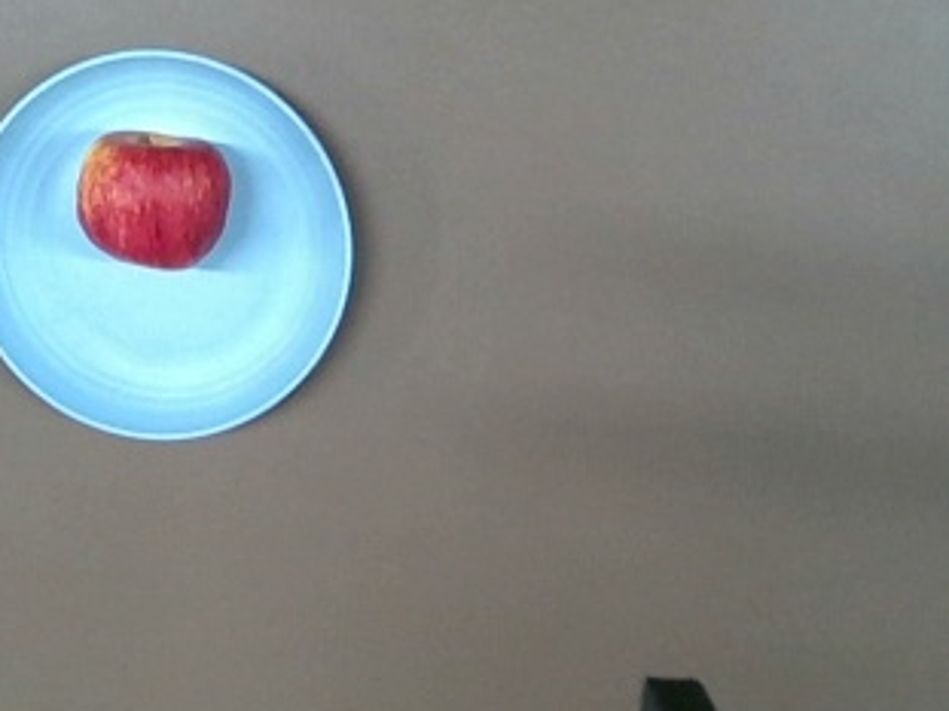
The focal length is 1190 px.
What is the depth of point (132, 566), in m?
0.66
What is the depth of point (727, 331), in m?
0.62
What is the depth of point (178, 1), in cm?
60.1
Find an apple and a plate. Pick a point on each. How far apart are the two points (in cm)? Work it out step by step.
Apple: pixel (157, 193), depth ≈ 54.6 cm
Plate: pixel (135, 349), depth ≈ 62.6 cm
Offset across the image ≈ 7.9 cm
Depth offset = 62.6 - 54.6 = 8.0 cm
Distance = √(offset across the image² + depth offset²) = √(7.9² + 8.0²) = 11.2 cm
